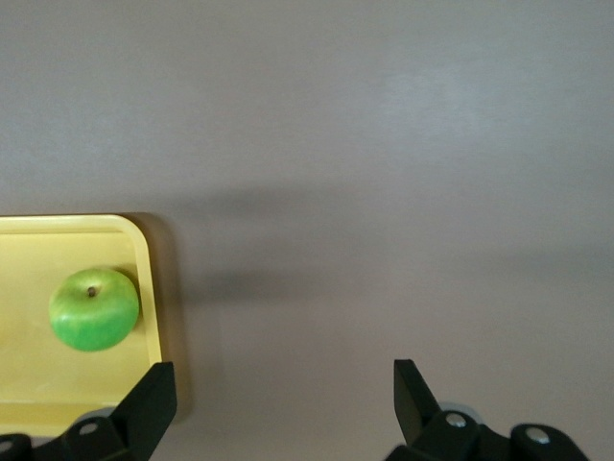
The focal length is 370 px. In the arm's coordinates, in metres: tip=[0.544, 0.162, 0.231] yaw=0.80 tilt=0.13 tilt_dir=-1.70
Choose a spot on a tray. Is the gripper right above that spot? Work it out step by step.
Tray: at (52, 383)
Going straight down, the gripper lands at: (320, 246)
Offset right in the picture: about -0.328 m
Offset up in the picture: about -0.175 m
Picture right, in the arm's axes = (cos(yaw), sin(yaw)) = (cos(0.80), sin(0.80)) = (0.697, 0.717)
Picture up, in the arm's axes = (-sin(yaw), cos(yaw)) = (-0.717, 0.697)
Move = offset right * picture right + offset up * picture up = -0.328 * (0.697, 0.717) + (-0.175) * (-0.717, 0.697) = (-0.103, -0.357) m
Target = tip + move = (0.544, 0.162) + (-0.103, -0.357) = (0.441, -0.195) m
Distance to move = sqrt((-0.103)^2 + (-0.357)^2) = 0.372 m
Lined up (within 0.02 m)? 0.372 >= 0.02, so no
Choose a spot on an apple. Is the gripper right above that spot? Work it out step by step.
Apple: at (94, 303)
Going straight down, the gripper lands at: (320, 246)
Offset right in the picture: about -0.211 m
Offset up in the picture: about -0.042 m
Picture right, in the arm's axes = (cos(yaw), sin(yaw)) = (cos(0.80), sin(0.80)) = (0.697, 0.717)
Picture up, in the arm's axes = (-sin(yaw), cos(yaw)) = (-0.717, 0.697)
Move = offset right * picture right + offset up * picture up = -0.211 * (0.697, 0.717) + (-0.042) * (-0.717, 0.697) = (-0.117, -0.181) m
Target = tip + move = (0.544, 0.162) + (-0.117, -0.181) = (0.427, -0.019) m
Distance to move = sqrt((-0.117)^2 + (-0.181)^2) = 0.216 m
Lined up (within 0.02 m)? 0.216 >= 0.02, so no
